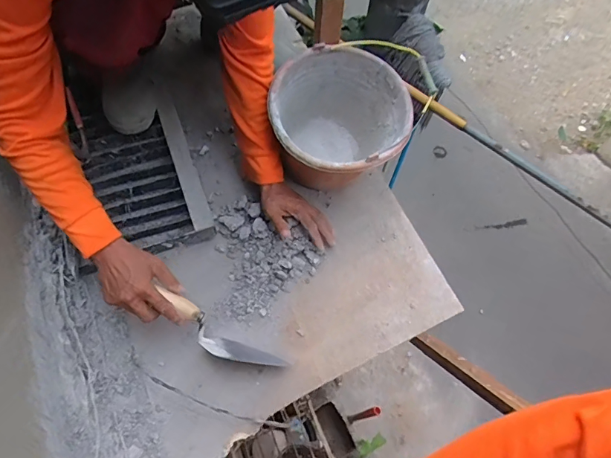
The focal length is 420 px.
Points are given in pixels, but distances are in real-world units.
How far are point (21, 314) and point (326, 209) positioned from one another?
0.57 meters

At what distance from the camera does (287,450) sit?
1.22m

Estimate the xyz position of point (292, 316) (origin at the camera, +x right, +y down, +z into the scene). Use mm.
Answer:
(-25, 168, 811)

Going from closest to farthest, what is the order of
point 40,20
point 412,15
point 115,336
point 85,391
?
point 40,20 < point 85,391 < point 115,336 < point 412,15

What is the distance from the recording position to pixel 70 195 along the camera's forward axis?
2.123ft

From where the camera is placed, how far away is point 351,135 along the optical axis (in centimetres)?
96.7

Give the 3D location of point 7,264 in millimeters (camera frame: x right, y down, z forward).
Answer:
(-435, 51, 616)

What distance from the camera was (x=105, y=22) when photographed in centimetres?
56.1

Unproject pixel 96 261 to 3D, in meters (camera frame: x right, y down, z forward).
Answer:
(-0.332, 0.051, 0.670)

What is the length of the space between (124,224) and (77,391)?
1.030ft

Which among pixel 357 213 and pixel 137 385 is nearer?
pixel 137 385

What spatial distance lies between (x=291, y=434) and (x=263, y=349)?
31.90 inches

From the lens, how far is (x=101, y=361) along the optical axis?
2.360 ft

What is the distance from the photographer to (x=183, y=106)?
952 millimetres

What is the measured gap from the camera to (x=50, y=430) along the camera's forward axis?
0.57 m

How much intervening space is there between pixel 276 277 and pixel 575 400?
555 millimetres

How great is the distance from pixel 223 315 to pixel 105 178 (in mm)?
373

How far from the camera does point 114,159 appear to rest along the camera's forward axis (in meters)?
0.89

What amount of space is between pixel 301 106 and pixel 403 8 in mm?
1006

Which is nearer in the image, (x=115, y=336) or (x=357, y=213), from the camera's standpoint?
(x=115, y=336)

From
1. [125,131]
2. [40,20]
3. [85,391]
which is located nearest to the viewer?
[40,20]

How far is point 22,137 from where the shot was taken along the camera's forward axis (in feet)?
2.02

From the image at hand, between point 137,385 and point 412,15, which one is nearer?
point 137,385
